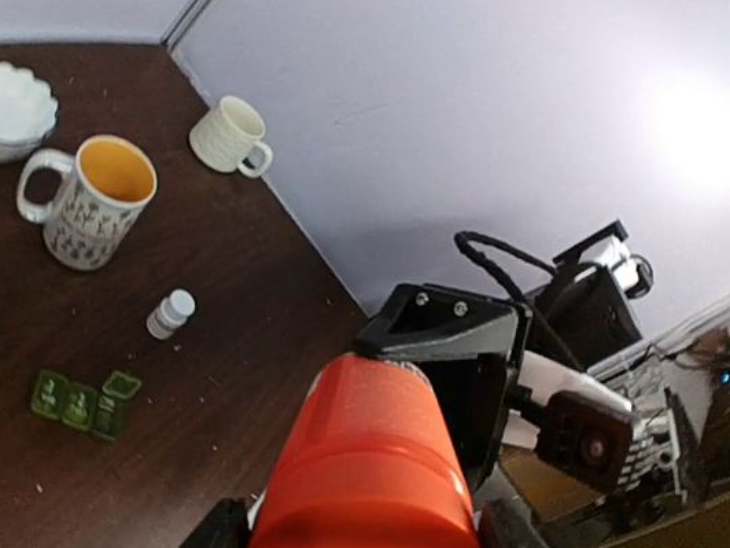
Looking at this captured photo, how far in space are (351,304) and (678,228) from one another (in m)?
0.57

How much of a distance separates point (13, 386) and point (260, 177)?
558mm

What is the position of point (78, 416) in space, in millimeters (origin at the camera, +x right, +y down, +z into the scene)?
(-248, 122, 334)

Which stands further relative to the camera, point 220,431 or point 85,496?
point 220,431

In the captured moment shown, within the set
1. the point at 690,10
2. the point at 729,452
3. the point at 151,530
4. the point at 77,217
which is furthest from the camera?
the point at 729,452

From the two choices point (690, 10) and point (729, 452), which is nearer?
point (690, 10)

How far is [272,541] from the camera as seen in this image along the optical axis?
0.229 ft

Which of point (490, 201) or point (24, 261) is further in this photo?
point (490, 201)

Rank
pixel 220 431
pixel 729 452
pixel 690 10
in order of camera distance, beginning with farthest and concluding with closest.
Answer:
pixel 729 452
pixel 690 10
pixel 220 431

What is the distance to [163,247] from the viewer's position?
1.779 ft

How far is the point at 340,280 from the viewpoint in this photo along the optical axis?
875mm

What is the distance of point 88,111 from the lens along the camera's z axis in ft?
1.79

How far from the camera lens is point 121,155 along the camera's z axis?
414 millimetres

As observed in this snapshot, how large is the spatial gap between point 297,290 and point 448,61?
1.446 feet

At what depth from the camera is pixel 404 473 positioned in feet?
0.26

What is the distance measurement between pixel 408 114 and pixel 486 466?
2.091ft

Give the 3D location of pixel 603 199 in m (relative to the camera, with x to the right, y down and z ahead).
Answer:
(0.383, -0.121, 0.672)

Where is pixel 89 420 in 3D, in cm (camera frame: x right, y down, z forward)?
(-24.0, 12.7, 34.0)

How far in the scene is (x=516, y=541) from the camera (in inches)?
2.83

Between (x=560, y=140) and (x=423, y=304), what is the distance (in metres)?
0.57

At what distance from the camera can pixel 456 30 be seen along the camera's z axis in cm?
66.8

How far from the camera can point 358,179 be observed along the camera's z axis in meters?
0.80

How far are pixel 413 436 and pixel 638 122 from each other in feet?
2.36
